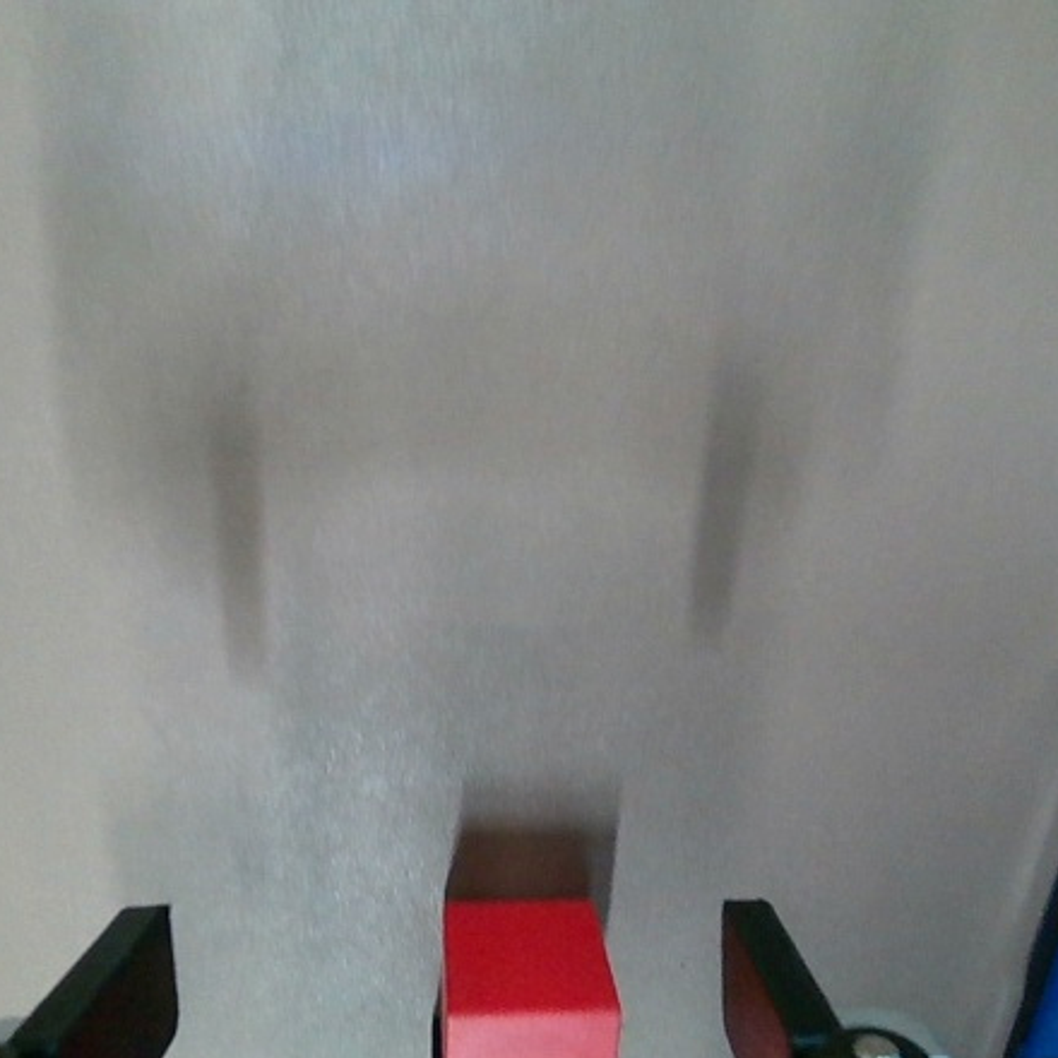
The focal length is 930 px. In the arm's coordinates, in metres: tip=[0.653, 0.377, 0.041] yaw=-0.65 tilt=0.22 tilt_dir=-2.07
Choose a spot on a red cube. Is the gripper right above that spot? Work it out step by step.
Red cube: at (530, 996)
Going straight down, the gripper lands at: (452, 790)
Offset right in the image ≈ 0.015 m
Offset up in the image ≈ -0.029 m
Image right, in the arm's axes = (cos(yaw), sin(yaw)) = (cos(-0.65), sin(-0.65)) = (0.796, -0.605)
Image up, in the arm's axes = (-sin(yaw), cos(yaw)) = (0.605, 0.796)
Move = offset right × image right + offset up × image up = 0.015 × (0.796, -0.605) + (-0.029) × (0.605, 0.796) = (-0.006, -0.032) m
Target = tip + move = (0.653, 0.377) + (-0.006, -0.032) = (0.647, 0.345) m
Length of the move = √((-0.006)² + (-0.032)²) = 0.033 m
Lined up (within 0.02 m)? 0.033 ≥ 0.02, so no
